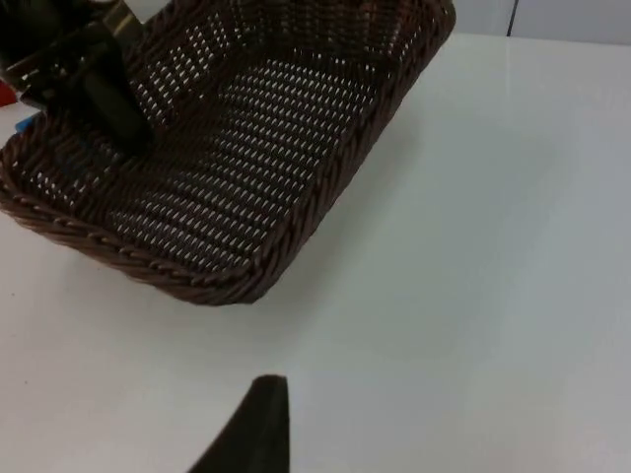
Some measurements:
What's the distance from my viewpoint to the spot at pixel (86, 129)? Measure in mm. Roughly is fine. Leave out the unit. Answer: 405
What's the distance from my viewpoint to the spot at pixel (111, 246)? Measure in mm. Roughly is fine. Leave out the unit. Answer: 349
What's the distance from my viewpoint to the spot at pixel (323, 330)? Measure in mm. Roughly is fine. Leave out the unit. Answer: 449
What's the distance from my viewpoint to the spot at pixel (595, 49)? Measure in mm. Roughly is fine. Leave out the unit. Answer: 688
